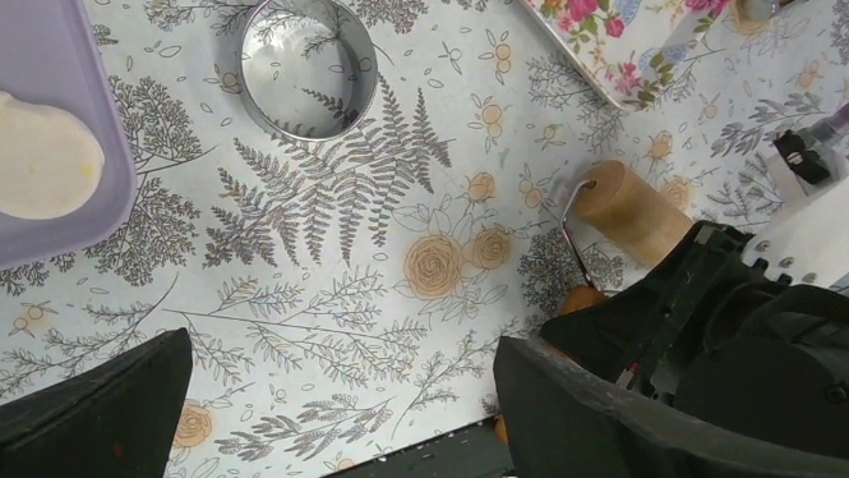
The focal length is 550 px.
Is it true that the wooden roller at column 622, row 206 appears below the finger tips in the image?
No.
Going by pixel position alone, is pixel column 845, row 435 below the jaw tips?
Yes.
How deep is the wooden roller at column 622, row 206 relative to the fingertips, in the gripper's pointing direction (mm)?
Close to 172 mm.
